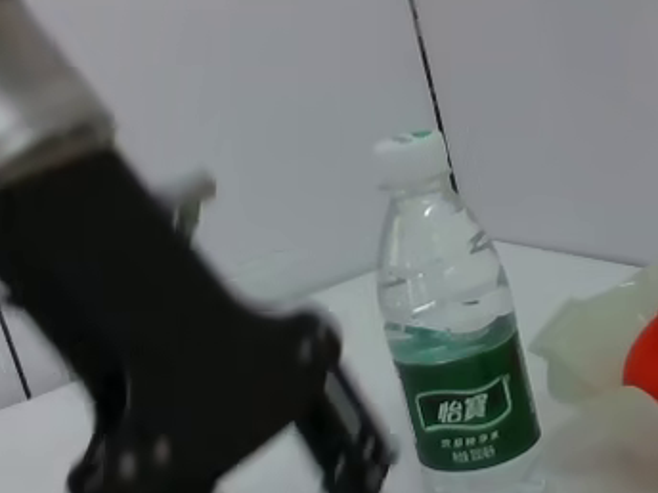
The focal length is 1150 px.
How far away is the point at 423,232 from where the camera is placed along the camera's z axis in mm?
501

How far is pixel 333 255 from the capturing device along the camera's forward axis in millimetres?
1024

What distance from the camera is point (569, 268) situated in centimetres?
88.4

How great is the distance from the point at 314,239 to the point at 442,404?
1.708ft

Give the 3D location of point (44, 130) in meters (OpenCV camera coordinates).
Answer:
(-0.074, -0.030, 0.309)

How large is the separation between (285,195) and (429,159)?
513mm

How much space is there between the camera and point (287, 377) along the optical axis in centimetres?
32.4

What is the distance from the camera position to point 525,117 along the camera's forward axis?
0.927 metres

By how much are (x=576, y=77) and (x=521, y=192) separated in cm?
14.1

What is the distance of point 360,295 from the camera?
961mm

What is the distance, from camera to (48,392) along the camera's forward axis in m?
0.909

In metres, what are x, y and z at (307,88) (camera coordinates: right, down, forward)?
(-0.019, -0.135, 0.997)

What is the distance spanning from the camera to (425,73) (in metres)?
1.041

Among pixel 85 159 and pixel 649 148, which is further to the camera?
pixel 649 148

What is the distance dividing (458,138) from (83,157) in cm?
73.7

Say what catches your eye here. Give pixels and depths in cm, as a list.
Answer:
- pale-green fruit plate [599,341]: 59.6 cm
- bottle [454,327]: 49.7 cm

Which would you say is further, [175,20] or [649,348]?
[175,20]

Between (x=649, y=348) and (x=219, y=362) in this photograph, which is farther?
(x=649, y=348)
